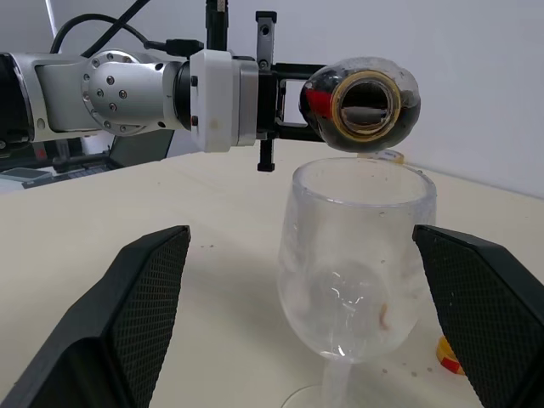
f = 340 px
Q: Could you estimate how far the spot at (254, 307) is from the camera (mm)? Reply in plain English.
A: Roughly 308 mm.
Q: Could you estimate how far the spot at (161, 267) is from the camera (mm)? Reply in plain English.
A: Roughly 79 mm.
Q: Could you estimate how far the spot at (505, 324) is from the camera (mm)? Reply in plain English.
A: Roughly 65 mm.
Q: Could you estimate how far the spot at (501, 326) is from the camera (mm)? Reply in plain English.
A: Roughly 66 mm.
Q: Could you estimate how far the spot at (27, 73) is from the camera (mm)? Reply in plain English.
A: Roughly 211 mm.
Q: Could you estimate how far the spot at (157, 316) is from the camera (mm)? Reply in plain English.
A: Roughly 75 mm.
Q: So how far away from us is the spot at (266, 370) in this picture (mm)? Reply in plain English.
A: 250 mm, roughly.
